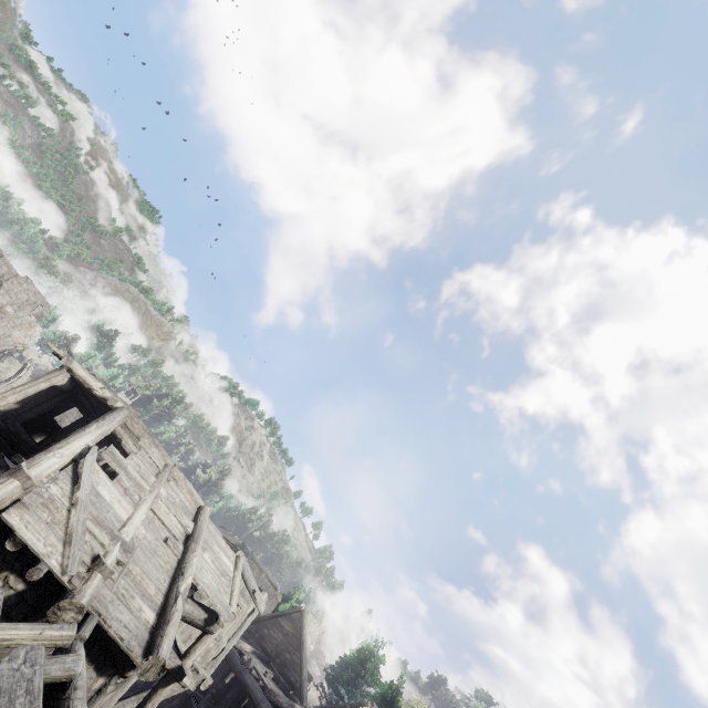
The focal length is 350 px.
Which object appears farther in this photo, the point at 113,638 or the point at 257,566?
the point at 257,566

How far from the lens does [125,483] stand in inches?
401

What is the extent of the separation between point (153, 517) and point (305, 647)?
50.2 ft

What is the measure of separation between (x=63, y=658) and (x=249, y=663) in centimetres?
1852

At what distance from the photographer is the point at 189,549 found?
10805 mm

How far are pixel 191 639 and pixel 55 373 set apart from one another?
1036 centimetres

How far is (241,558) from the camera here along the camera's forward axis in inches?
538

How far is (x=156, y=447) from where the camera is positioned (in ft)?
41.5

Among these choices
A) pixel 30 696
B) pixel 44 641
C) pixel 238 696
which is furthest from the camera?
pixel 238 696

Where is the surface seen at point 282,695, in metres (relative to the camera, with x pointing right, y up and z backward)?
(-3.33, -15.92, -16.52)

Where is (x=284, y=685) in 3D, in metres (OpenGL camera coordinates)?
(-3.57, -17.12, -18.30)

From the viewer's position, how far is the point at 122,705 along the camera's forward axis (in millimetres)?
11156

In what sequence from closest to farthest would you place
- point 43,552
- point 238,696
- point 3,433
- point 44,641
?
point 44,641, point 43,552, point 3,433, point 238,696

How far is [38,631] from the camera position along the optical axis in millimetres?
4230

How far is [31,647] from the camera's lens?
12.6 feet

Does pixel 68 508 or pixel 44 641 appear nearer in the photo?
pixel 44 641

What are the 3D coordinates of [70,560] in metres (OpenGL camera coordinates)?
(-5.65, -4.11, -7.05)

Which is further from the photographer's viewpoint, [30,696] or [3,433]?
[3,433]

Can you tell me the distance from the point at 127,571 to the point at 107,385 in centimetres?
3594

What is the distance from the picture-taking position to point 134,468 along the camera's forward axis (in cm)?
1095

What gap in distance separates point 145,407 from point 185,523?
79.4 m

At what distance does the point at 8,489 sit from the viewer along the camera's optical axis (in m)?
6.66

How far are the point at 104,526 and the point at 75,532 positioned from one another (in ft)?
3.15
